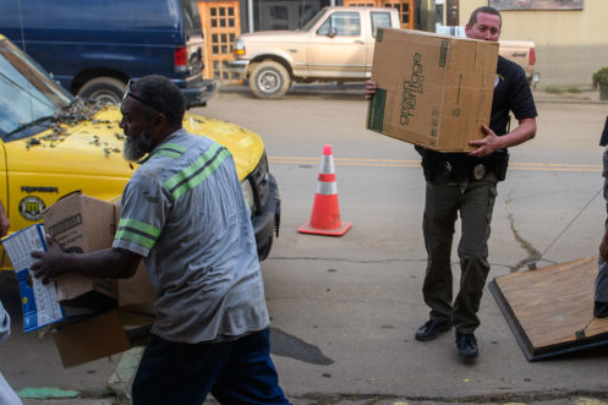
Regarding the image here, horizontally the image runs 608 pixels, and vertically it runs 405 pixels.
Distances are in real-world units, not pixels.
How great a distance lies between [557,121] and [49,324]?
13722 mm

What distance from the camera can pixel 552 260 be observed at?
7.60 metres

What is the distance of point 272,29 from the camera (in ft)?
76.1

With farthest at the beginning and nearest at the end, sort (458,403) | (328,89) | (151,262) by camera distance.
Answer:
(328,89), (458,403), (151,262)

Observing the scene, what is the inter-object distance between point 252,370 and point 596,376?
2.54m

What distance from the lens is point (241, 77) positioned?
1965 centimetres

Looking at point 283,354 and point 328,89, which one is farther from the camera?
point 328,89

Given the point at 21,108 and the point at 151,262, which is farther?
the point at 21,108

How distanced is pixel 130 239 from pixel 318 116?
41.9 ft

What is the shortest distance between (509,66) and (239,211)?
8.33ft

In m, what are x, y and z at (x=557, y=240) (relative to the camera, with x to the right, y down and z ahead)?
(2.31, 0.35, 8.15)

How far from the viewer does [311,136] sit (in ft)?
45.0

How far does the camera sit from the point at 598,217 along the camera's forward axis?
890cm

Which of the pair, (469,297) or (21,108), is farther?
(21,108)

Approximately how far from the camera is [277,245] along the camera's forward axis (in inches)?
315

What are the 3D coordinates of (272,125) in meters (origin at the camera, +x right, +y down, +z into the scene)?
(-0.50, -1.25, 14.83)

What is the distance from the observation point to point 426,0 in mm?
19078

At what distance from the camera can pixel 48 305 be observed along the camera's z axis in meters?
3.31

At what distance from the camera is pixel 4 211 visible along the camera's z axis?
5265 millimetres

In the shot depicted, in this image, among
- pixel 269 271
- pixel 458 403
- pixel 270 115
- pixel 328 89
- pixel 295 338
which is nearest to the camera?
pixel 458 403

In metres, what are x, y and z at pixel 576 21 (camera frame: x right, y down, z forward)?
(6.61, -4.39, 21.52)

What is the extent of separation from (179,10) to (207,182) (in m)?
11.2

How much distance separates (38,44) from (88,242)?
1096 cm
